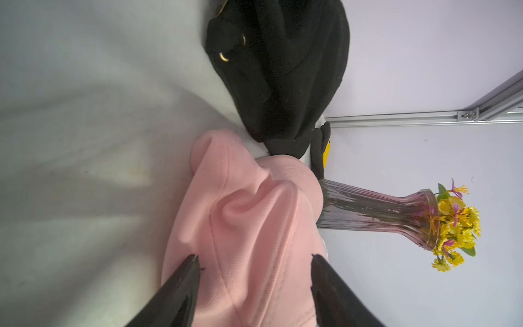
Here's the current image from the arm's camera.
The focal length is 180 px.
> Say the move that gets the fingers lined up with the pink cap.
left 0.2 inches; up 0.5 inches
> whats the distance to the vase from the gripper fingers
[A] 12.8 inches [B] 7.3 inches
[A] 12.8 inches
> I'd like the distance from the camera to the pink cap.
[A] 2.7 inches [B] 4.3 inches
[B] 4.3 inches
